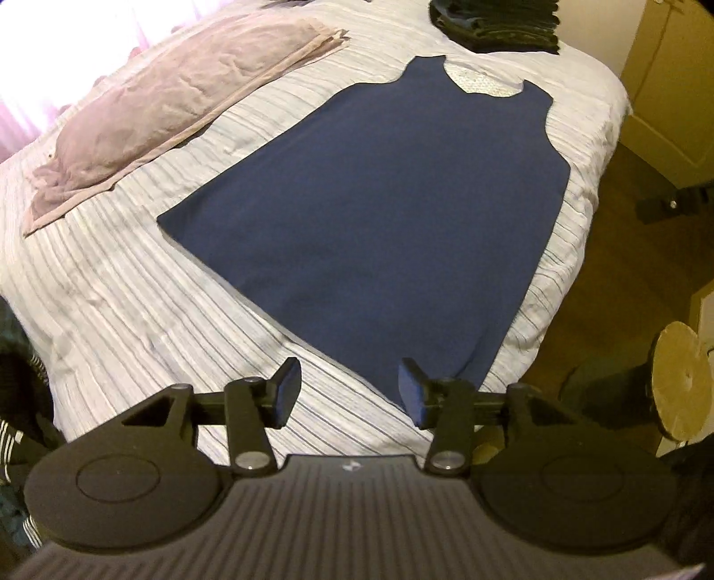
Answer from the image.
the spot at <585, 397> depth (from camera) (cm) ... 77.3
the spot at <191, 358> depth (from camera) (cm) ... 31.0
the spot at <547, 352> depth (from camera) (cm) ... 91.1
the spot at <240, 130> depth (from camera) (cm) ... 46.3
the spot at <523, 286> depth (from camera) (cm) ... 33.0
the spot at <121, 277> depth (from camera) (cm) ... 34.7
